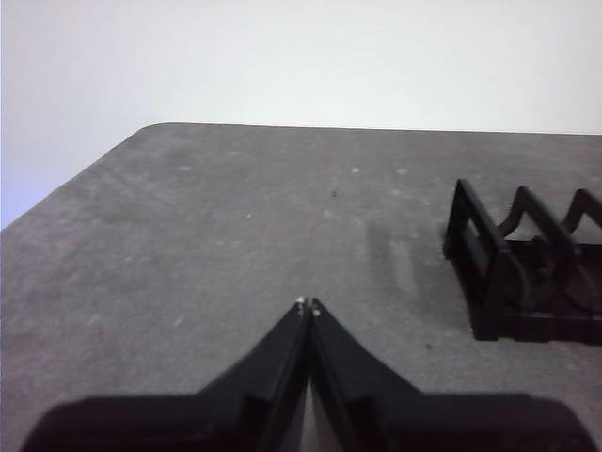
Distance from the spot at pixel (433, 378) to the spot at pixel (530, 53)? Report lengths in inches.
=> Going straight from the spot at pixel (530, 53) to the spot at pixel (433, 378) covers 24.6 inches.
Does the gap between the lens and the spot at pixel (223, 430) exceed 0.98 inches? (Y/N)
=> Y
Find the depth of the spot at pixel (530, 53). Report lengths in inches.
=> From the lens, the spot at pixel (530, 53) is about 27.3 inches away.
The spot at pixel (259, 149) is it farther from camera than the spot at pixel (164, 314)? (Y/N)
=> Y
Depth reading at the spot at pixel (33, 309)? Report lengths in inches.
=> The range from the camera to the spot at pixel (33, 309) is 13.2 inches.
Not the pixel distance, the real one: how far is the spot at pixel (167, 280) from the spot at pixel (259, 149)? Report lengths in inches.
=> The actual distance between the spot at pixel (167, 280) and the spot at pixel (259, 149) is close to 13.4 inches.
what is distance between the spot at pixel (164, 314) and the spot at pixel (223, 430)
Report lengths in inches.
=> The vector from the spot at pixel (164, 314) to the spot at pixel (223, 430) has a length of 11.9 inches.
